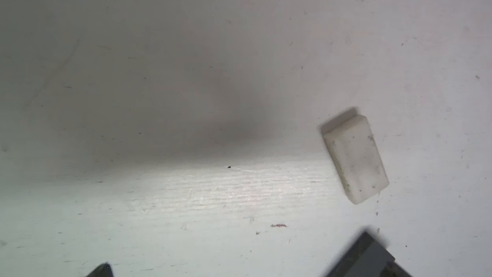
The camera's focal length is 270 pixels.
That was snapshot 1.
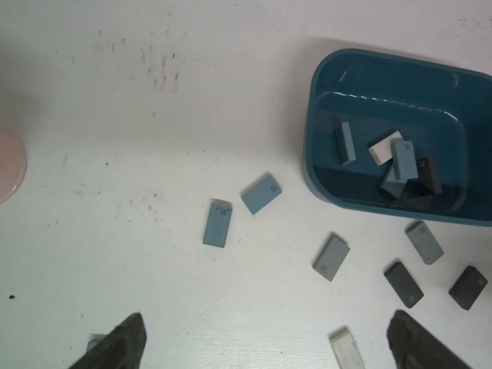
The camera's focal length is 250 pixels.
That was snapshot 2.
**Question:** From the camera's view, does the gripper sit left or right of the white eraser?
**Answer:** left

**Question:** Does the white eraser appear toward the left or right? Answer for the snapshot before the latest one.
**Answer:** right

